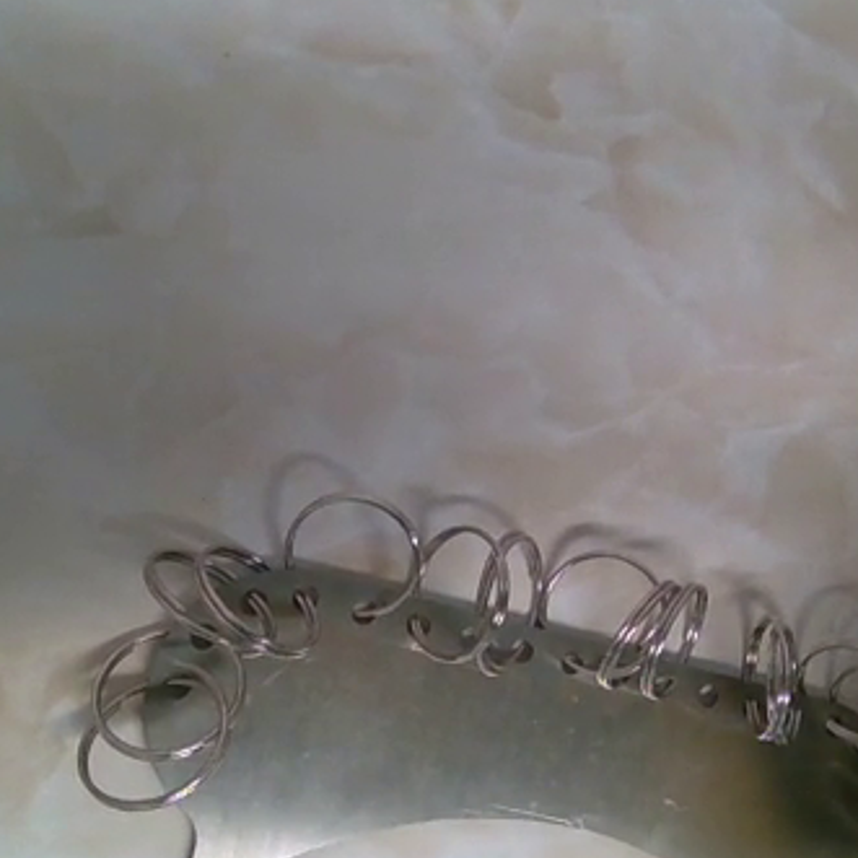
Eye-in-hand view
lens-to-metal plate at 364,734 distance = 0.173 meters
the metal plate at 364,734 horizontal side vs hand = left
